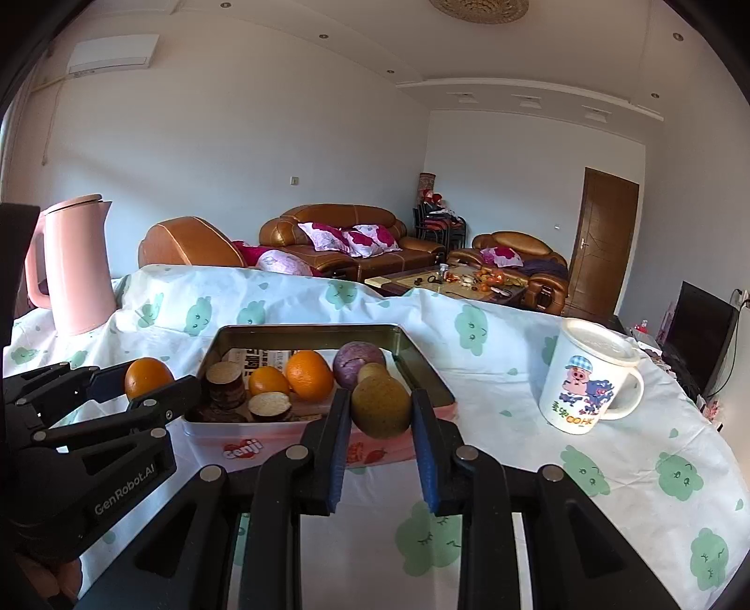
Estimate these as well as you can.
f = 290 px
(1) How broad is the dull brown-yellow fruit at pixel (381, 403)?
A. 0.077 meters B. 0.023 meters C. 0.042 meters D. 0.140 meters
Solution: B
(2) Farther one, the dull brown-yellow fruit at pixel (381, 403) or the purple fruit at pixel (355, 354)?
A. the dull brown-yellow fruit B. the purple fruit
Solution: B
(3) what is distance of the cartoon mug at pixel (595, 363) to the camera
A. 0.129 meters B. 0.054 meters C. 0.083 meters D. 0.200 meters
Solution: D
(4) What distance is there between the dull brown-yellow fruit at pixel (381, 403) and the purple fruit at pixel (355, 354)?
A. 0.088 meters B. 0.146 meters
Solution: B
